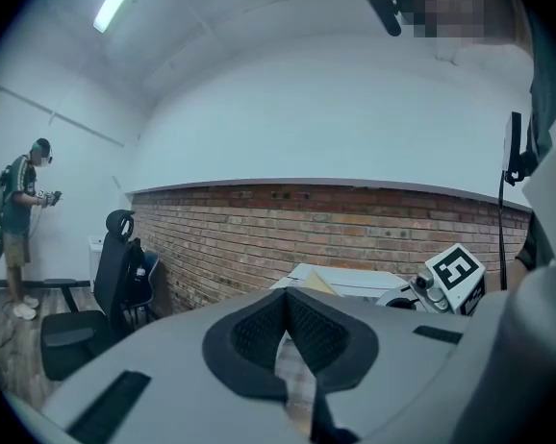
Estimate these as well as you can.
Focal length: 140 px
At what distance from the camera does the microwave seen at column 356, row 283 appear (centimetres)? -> about 45.1 centimetres
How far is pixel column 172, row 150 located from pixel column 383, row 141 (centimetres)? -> about 163.1 centimetres
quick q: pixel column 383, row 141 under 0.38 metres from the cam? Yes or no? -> no
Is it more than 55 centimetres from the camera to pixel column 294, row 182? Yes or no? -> yes
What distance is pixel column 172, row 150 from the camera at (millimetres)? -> about 1112 millimetres
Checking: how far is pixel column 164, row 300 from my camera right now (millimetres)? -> about 1118 millimetres
